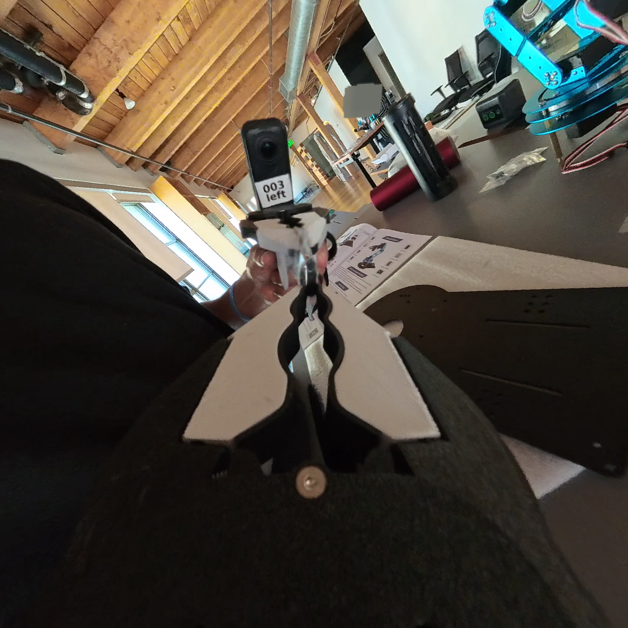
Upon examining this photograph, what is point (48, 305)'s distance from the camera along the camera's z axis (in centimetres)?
19.9

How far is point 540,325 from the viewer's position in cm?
20.5

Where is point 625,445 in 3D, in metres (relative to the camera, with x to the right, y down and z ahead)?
(0.157, 0.067, 0.133)

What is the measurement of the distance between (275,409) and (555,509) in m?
0.171

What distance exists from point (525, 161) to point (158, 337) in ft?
1.754

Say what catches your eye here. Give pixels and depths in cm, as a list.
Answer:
- black panel [509,357]: 20.3 cm
- black cylinder [421,153]: 47.1 cm
- printed booklet [370,258]: 53.6 cm
- red tube [404,183]: 62.9 cm

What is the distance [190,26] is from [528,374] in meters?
5.148

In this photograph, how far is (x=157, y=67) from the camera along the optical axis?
346.8cm

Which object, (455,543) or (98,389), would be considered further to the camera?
(98,389)

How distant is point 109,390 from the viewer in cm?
19.4

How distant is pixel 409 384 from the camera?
0.253 feet

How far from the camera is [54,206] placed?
0.262 meters

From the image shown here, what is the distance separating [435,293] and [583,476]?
207mm

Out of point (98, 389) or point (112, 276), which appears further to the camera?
point (112, 276)

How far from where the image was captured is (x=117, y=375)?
0.206m

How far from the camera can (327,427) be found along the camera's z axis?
28.9cm

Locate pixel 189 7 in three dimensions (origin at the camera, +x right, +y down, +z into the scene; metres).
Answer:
(-1.460, -3.611, 3.099)

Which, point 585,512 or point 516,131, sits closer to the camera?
point 585,512
